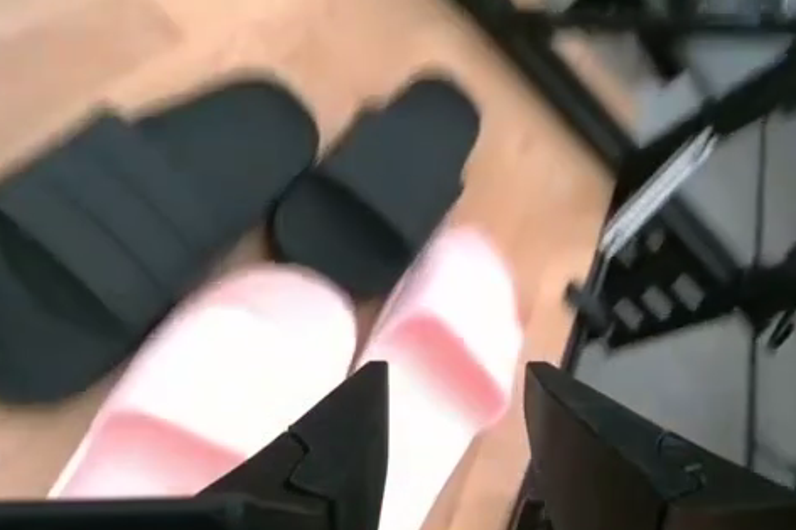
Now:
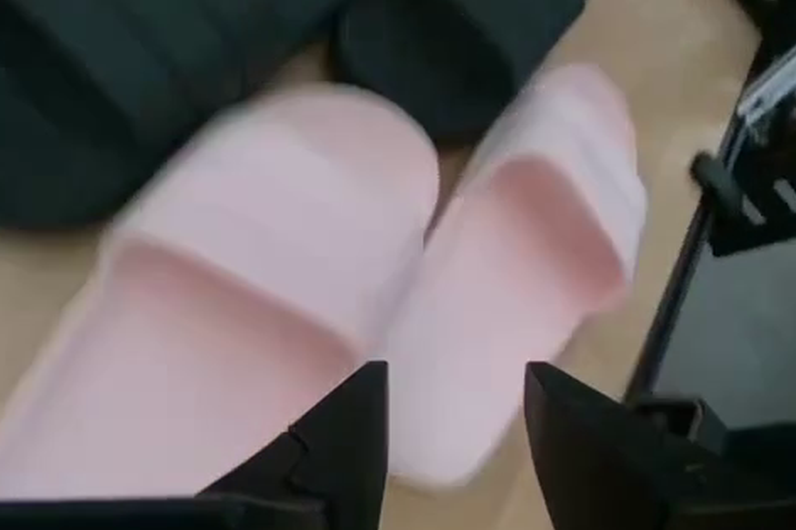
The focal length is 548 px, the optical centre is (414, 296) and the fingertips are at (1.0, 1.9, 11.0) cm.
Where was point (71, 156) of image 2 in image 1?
[69, 341]
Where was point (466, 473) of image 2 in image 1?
out of view
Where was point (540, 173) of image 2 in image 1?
[433, 327]
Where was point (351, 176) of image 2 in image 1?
[287, 342]
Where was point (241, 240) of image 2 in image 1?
[206, 402]
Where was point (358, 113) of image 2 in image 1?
[293, 287]
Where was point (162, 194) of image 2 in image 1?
[144, 369]
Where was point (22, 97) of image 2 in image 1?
[31, 298]
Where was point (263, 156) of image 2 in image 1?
[221, 332]
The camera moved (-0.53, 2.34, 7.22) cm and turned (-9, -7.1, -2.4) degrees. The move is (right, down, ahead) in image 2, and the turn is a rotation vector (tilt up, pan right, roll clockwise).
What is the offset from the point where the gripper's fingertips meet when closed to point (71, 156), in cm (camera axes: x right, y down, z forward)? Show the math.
In image 1: (69, 341)
Lens distortion: small
Without the rotation = (69, 341) rotated by (9, 7.1, 2.4) degrees = (157, 242)
Disparity in x = 157 − 71 = 86 px
Pixels from centre = 157 − 414 = -257 px
Depth = (focal length × move right − pixels from centre × move ahead) ÷ disparity = (548 × (-0.53) − (-257) × 7.22) ÷ 86 = (-290.44 − (-1855.54)) ÷ 86 = 1565.1 ÷ 86 = 18.2 cm
Right of the camera = (x − centre x) × depth ÷ focal length = (71 − 414) × 18.2 ÷ 548 = -11.4 cm
Down from the camera = (y − centre y) × depth ÷ focal length = (156 − 296) × 18.2 ÷ 548 = -4.6 cm
Offset = (right, down, depth) − fingertips = (-11.4, -4.6, 18.2) − (1.0, 1.9, 11.0) = (-12.4, -6.5, 7.2) cm
Is that point where the fingertips would close? no
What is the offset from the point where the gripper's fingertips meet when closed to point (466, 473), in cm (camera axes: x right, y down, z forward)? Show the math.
In image 1: out of view, so can't triangulate
Depth ≈ 22.7 cm
Right of the camera = (x − centre x) × depth ÷ focal length = (466 − 414) × 22.7 ÷ 548 = 2.2 cm
Down from the camera = (y − centre y) × depth ÷ focal length = (473 − 296) × 22.7 ÷ 548 = 7.3 cm
Offset = (right, down, depth) − fingertips = (2.2, 7.3, 22.7) − (1.0, 1.9, 11.0) = (1.2, 5.4, 11.7) cm
Is that point where the fingertips would close? no
